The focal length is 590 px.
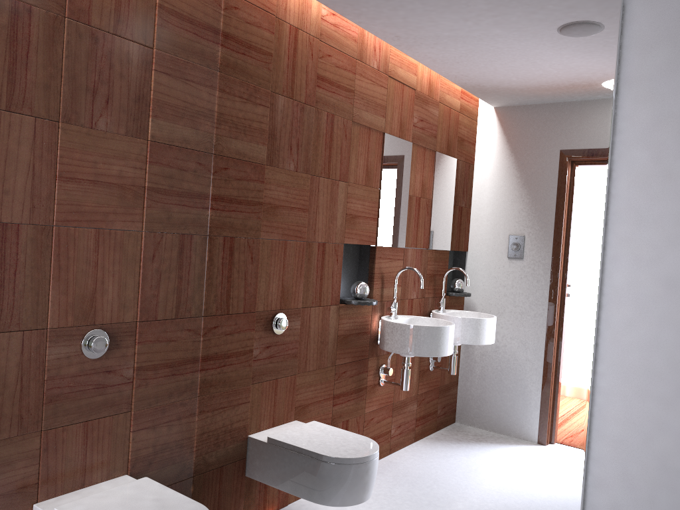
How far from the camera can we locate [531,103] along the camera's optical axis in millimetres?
1569

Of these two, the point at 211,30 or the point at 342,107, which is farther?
the point at 211,30

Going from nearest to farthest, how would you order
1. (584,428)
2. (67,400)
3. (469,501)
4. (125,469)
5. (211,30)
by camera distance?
(584,428), (469,501), (67,400), (125,469), (211,30)

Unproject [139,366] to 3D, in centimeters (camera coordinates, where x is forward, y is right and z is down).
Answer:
(208, -71, 40)

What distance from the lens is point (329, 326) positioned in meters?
1.95

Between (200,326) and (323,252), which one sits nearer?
(323,252)

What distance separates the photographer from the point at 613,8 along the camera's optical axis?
1.45 m

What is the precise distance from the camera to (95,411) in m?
1.96

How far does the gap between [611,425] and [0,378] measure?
168cm

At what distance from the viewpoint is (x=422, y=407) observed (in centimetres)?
174

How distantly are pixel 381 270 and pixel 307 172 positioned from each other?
1.46 ft

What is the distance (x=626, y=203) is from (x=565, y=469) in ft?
2.26

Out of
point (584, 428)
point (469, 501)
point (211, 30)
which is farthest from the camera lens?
point (211, 30)

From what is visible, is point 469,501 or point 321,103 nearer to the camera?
point 469,501

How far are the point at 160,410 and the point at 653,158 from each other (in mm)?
1792

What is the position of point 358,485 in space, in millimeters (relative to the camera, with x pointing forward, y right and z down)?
(1864, 60, 728)

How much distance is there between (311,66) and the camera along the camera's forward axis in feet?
6.60

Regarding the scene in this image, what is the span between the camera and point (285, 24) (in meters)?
2.09

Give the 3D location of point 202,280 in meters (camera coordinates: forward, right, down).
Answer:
(2.29, -0.53, 0.10)

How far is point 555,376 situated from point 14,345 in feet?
5.03

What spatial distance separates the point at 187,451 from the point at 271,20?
165 cm

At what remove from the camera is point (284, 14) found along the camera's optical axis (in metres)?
2.09

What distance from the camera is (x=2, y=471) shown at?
5.70 feet
